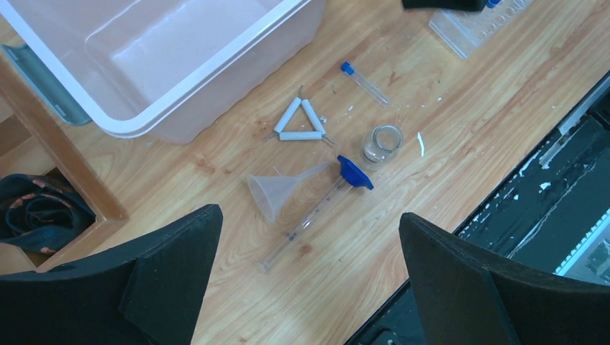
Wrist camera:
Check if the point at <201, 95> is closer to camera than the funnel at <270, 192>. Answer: yes
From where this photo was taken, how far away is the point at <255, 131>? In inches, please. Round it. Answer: It's 16in away.
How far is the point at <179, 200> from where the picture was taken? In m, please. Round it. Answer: I'd estimate 0.40m.
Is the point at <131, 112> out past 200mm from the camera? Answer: yes
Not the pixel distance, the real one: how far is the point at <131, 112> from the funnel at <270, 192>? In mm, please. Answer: ~173mm
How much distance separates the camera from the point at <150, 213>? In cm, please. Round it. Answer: Roughly 39cm from the viewpoint.
